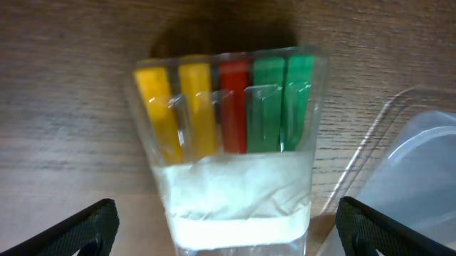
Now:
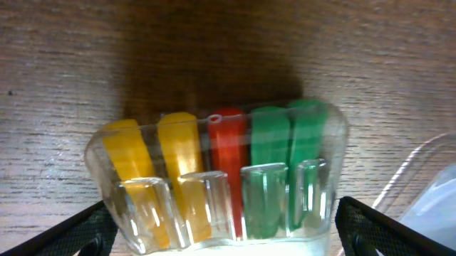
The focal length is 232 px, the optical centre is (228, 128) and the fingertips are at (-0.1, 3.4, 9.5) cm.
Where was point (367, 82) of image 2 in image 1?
[349, 36]
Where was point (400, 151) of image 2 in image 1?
[379, 103]
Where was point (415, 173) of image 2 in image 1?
[389, 126]
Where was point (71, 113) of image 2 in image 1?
[108, 56]
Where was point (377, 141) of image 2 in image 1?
[360, 92]
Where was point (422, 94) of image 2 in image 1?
[395, 50]
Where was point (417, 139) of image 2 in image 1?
[393, 92]
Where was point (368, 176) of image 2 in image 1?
[353, 126]
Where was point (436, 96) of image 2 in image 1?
[407, 52]
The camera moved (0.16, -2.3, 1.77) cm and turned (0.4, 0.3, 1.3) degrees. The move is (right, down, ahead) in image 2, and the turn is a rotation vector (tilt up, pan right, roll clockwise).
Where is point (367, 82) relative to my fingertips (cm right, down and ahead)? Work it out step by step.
Same point in image 1: (349, 36)
Lens distortion: small
Without the rotation = (349, 36) rotated by (-0.4, -0.3, -1.3) degrees = (345, 35)
Disparity in y = 35 - 82 = -47 px
Pixels from centre = 35 - 128 = -93 px
Depth = (focal length * move down - pixels from centre * move ahead) / disparity = (232 * (-2.3) - (-93) * 1.77) / (-47) = (-533.6 - (-164.61)) / (-47) = -368.99 / (-47) = 7.9 cm
Right of the camera = (x - centre x) * depth / focal length = (367 - 228) * 7.9 / 232 = 4.7 cm
Down from the camera = (y - centre y) * depth / focal length = (82 - 128) * 7.9 / 232 = -1.6 cm
From the fingertips = (right, down, depth) - fingertips = (4.7, -1.6, 7.9) - (-0.1, 3.4, 9.5) = (4.8, -5.0, -1.6) cm
Between the fingers? no
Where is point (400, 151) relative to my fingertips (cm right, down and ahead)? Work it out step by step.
Same point in image 1: (379, 103)
Lens distortion: small
Without the rotation = (379, 103) rotated by (-0.4, -0.3, -1.3) degrees = (377, 101)
Disparity in y = 101 - 151 = -50 px
Pixels from centre = 101 - 128 = -27 px
Depth = (focal length * move down - pixels from centre * move ahead) / disparity = (232 * (-2.3) - (-27) * 1.77) / (-50) = (-533.6 - (-47.79)) / (-50) = -485.81 / (-50) = 9.7 cm
Right of the camera = (x - centre x) * depth / focal length = (400 - 228) * 9.7 / 232 = 7.2 cm
Down from the camera = (y - centre y) * depth / focal length = (151 - 128) * 9.7 / 232 = 1.0 cm
From the fingertips = (right, down, depth) - fingertips = (7.2, 1.0, 9.7) - (-0.1, 3.4, 9.5) = (7.3, -2.4, 0.2) cm
Between the fingers? no
